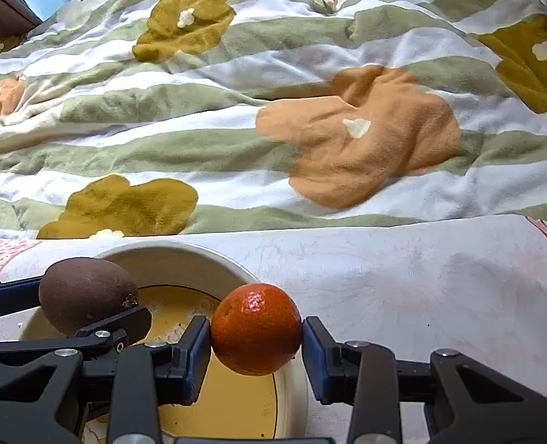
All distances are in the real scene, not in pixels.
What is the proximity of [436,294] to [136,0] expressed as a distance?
98.3 cm

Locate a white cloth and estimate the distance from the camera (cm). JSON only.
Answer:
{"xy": [467, 287], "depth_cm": 22.2}

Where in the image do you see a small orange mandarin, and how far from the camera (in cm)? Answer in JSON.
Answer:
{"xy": [257, 329], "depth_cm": 13.0}

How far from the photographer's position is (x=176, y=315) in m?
0.247

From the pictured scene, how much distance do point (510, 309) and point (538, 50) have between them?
0.557 m

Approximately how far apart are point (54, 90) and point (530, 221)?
3.018 feet

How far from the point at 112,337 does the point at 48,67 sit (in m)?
0.958

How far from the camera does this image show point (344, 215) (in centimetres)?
49.2

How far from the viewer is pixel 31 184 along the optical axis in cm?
68.5

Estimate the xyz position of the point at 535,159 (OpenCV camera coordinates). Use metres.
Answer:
(0.339, -0.082, 0.447)

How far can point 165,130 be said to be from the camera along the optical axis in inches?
24.70

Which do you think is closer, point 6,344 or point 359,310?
point 6,344

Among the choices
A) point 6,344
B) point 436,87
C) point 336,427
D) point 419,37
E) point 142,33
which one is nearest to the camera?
point 6,344

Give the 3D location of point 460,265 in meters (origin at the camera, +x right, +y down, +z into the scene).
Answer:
(0.114, 0.026, 0.231)

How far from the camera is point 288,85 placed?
623mm

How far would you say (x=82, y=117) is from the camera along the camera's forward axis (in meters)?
0.710

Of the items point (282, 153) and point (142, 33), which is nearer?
point (282, 153)

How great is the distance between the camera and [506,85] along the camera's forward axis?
1.709ft

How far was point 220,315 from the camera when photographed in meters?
0.137
